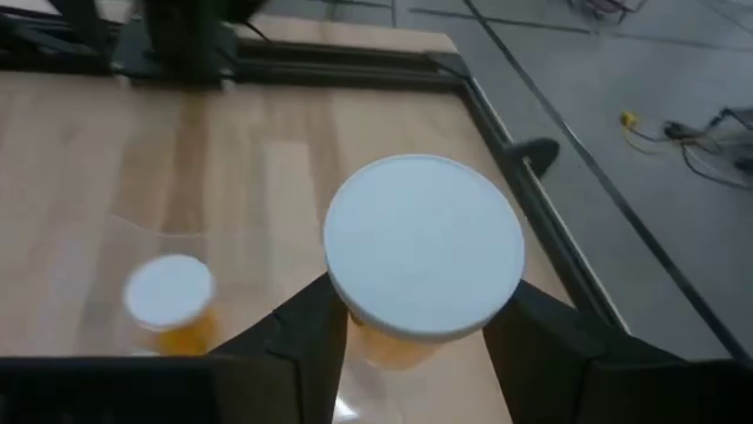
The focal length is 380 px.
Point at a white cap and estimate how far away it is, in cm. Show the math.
Position in the image: (425, 251)
Opposite edges: (325, 249), (524, 249)
Apparent span = 524 - 325 = 199 px
Physical span ≈ 4.4 cm
Depth = focal length * physical span / apparent span = 380 * 4.4 / 199 = 8.4 cm
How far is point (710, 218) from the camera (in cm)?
203.9
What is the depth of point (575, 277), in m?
0.363
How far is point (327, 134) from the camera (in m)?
0.430
